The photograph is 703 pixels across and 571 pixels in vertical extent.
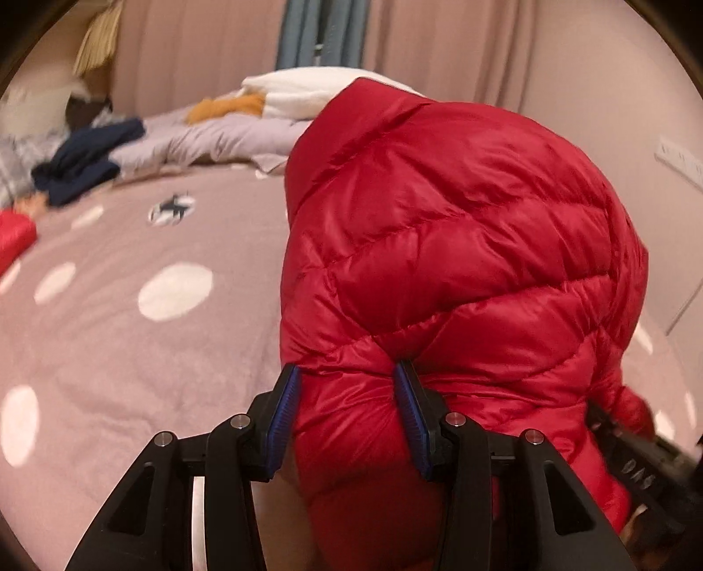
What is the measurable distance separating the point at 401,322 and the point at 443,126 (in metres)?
0.08

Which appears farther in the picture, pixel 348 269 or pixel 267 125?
pixel 267 125

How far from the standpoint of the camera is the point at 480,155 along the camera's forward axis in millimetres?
82

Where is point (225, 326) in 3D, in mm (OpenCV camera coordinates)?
(-90, 18, 176)

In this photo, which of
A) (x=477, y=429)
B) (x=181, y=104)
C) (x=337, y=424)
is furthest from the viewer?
(x=181, y=104)

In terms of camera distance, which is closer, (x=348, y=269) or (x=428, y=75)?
(x=348, y=269)

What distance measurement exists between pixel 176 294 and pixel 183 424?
0.11 m

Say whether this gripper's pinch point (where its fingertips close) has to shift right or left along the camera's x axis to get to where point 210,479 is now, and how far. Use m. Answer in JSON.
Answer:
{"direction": "left", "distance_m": 0.034}

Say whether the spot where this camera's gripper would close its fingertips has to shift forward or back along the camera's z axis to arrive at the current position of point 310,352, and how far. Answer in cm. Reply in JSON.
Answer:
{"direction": "back", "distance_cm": 2.5}

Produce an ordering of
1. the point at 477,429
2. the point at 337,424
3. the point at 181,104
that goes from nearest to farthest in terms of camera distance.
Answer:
the point at 477,429 → the point at 337,424 → the point at 181,104

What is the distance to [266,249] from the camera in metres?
0.25

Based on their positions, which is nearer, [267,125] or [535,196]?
[535,196]

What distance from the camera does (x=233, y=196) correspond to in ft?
1.09

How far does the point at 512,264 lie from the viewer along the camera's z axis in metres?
0.08

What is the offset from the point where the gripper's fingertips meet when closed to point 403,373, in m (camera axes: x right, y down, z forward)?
(0.019, -0.008, -0.033)

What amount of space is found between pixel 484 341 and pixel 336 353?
2.18 inches

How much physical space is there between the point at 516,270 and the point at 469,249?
0.062 ft

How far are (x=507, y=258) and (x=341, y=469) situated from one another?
91 millimetres

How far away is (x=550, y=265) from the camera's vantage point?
0.262ft

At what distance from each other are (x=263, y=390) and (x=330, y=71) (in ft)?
2.52

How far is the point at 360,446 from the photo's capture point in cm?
8.2

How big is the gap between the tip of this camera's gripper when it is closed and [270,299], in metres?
0.10

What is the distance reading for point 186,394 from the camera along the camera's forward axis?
0.435ft

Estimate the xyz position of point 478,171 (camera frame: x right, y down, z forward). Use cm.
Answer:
(4.6, -4.7, 8.2)

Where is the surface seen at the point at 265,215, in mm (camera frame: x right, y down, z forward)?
(-105, -104, 302)

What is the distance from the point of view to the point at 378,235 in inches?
3.82

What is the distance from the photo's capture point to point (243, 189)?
355 millimetres
